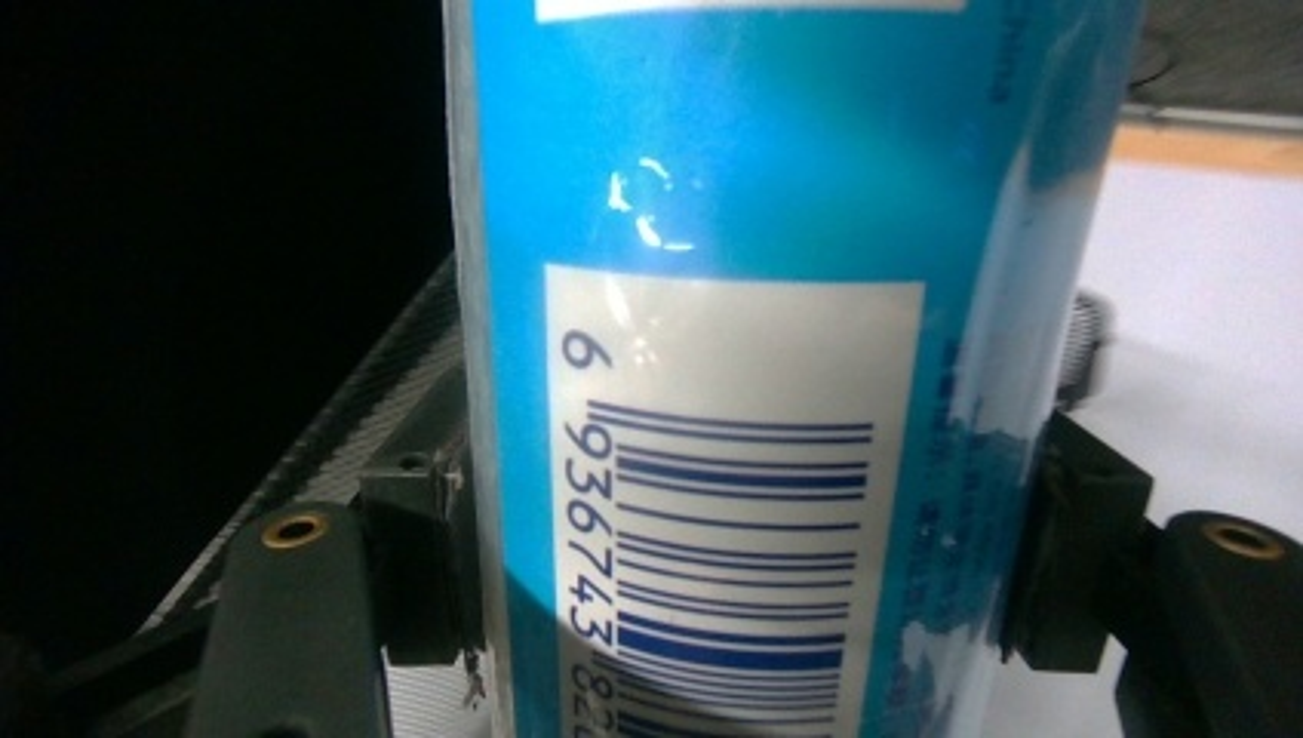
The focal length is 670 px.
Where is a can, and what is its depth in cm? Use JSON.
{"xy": [775, 182], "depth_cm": 4.8}
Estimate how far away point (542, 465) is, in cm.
6.1
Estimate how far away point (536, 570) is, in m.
0.07
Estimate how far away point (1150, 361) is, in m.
0.27
